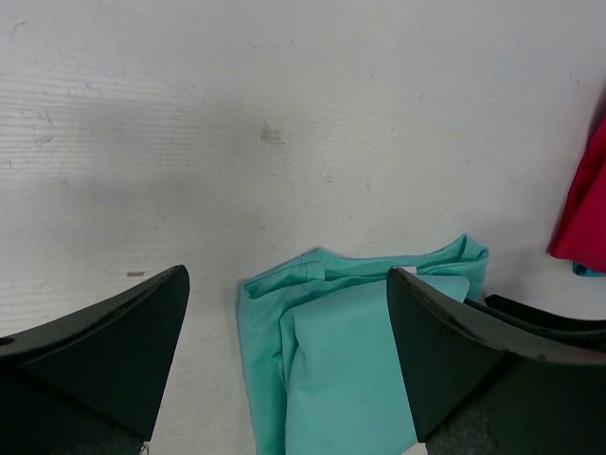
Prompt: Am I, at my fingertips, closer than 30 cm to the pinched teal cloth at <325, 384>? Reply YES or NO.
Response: YES

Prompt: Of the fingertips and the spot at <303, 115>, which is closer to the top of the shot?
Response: the spot at <303, 115>

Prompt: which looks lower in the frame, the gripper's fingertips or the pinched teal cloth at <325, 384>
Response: the pinched teal cloth at <325, 384>

